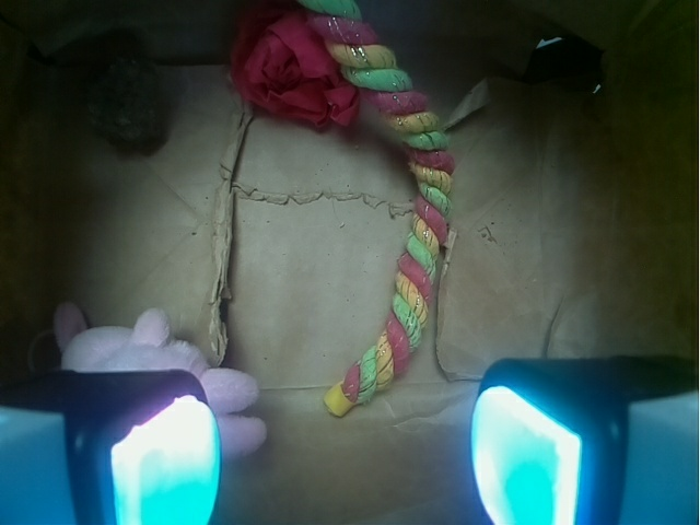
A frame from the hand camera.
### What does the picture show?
A robot gripper's view into what looks like a cardboard box holding a twisted multicolored rope, a red flower-like item, a pink plush toy and a dark fuzzy ball.

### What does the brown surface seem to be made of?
It seems to be made of cardboard.

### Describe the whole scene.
The view looks down into what seems to be a brown cardboard box with torn, creased flaps at the bottom. A twisted pink, yellow and green rope runs down from the top edge, next to a crumpled red flower-like item, with a dark round object at the upper left and a pink plush toy at the lower left. Two gripper fingers glowing bluish-white show at the bottom corners.

### Assess if point column 329, row 389 is at a larger distance from the camera than the pink plush bunny located at column 153, row 356. True or false?
true

### How far off is the red fabric rose located at column 290, row 71 from the pink plush bunny located at column 153, row 356? [mm] Reply in plain English.
approx 116 mm

### Between point column 441, row 508 and the red fabric rose located at column 290, row 71, which is at greater depth? Reply in plain English.
Point column 441, row 508, by depth.

### What distance separates point column 400, row 384 from the camera? [mm] Reply in plain English.
That's 161 mm.

